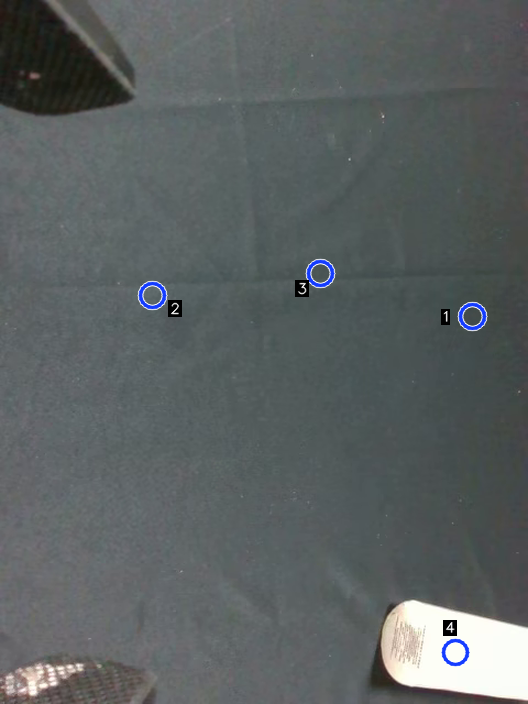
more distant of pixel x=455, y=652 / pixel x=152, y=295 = pixel x=455, y=652
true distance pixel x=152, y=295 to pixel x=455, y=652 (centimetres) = 29.4
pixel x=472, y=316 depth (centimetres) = 47.7
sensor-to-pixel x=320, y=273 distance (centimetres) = 41.5
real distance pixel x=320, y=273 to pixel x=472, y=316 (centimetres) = 13.1
